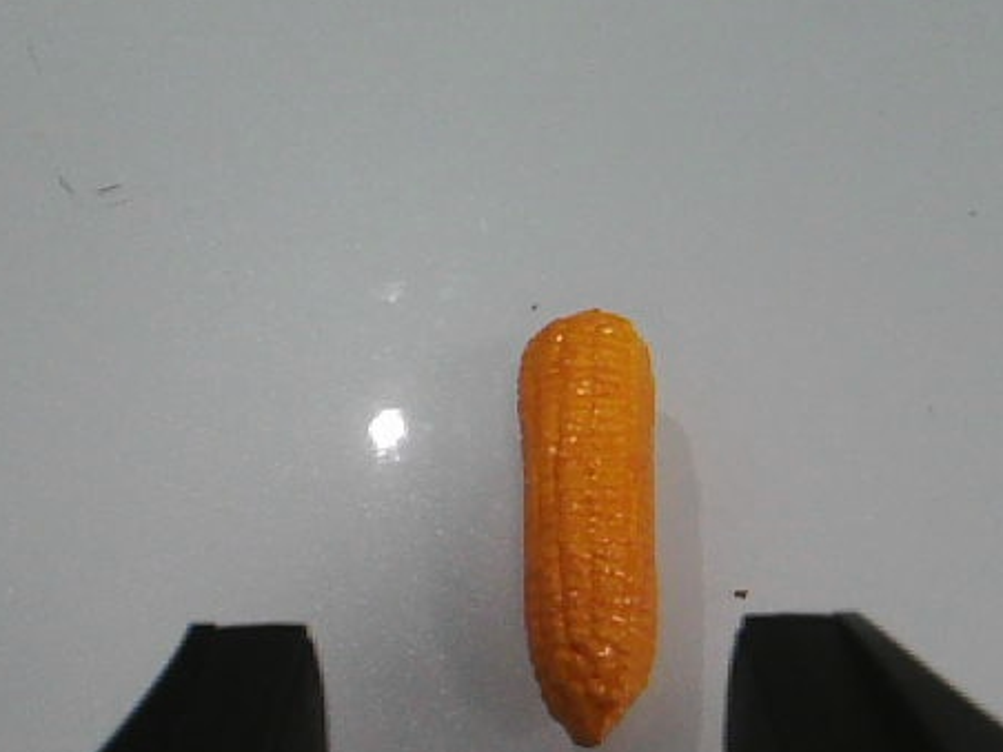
the corn max extent (centimetres): 13
width across the corn (centimetres): 4
the corn observed depth (centimetres): 34
